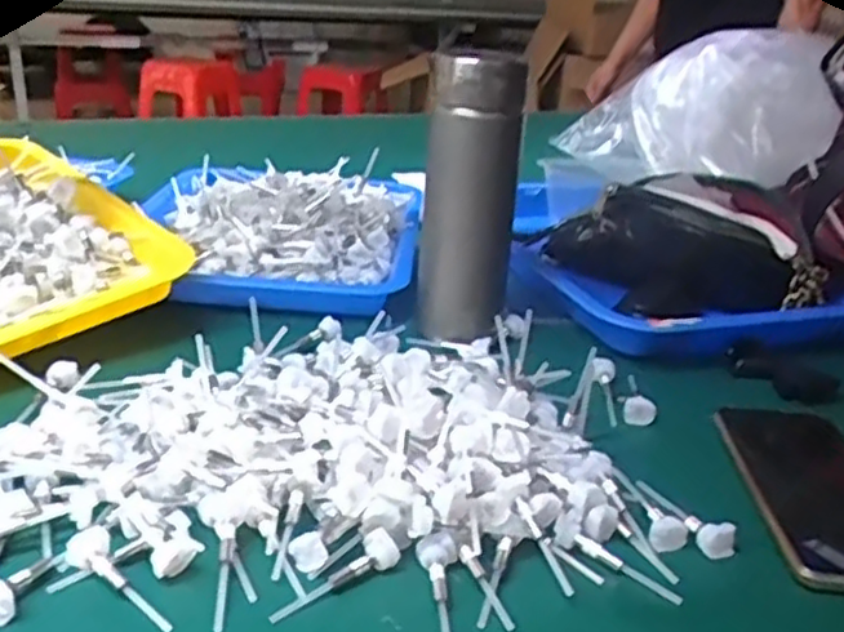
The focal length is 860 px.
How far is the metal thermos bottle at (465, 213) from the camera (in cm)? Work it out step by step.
Edges: (481, 50), (459, 341)
Real span: about 21.0 cm
Apparent span = sqrt((481 - 459)^2 + (341 - 50)^2) = 292 px
Depth = focal length * real span / apparent span = 860 * 21.0 / 292 = 61.8 cm
